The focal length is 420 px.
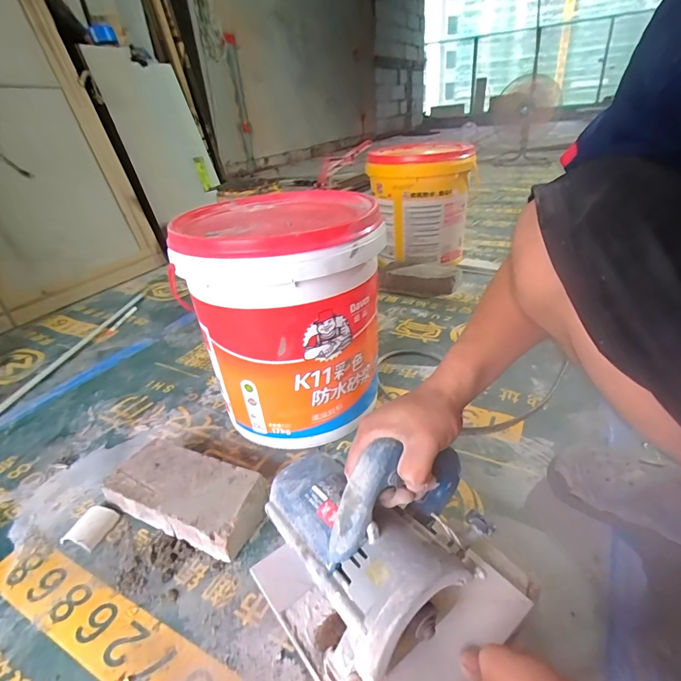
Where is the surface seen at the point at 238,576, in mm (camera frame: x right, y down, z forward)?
(-120, 277, 489)

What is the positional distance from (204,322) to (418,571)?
424 mm

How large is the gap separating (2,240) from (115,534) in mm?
988

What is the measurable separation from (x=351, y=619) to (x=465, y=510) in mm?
264

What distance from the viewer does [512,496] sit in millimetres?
556

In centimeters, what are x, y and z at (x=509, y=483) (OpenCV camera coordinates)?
(23.4, 19.8, 57.4)

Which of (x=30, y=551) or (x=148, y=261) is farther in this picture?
(x=148, y=261)

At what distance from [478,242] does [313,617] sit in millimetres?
1414

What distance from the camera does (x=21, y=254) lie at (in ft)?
3.809

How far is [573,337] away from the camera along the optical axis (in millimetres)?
334

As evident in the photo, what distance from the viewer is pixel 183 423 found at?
73.6 cm

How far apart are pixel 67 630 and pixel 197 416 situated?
351mm

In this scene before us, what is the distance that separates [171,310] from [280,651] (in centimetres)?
94.5

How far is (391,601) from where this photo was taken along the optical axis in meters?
0.316

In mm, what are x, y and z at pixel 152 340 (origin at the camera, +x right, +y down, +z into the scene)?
(-466, 1, 1033)

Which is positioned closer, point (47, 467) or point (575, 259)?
point (575, 259)

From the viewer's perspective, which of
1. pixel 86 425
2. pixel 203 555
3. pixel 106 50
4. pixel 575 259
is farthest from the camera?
pixel 106 50

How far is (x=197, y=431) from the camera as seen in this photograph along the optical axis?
28.16 inches

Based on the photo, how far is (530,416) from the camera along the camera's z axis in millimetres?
692

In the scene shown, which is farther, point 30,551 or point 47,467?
point 47,467

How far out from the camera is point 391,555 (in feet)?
1.121

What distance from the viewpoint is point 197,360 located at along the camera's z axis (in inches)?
36.68

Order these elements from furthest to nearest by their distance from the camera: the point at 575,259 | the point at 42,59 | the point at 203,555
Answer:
the point at 42,59, the point at 203,555, the point at 575,259
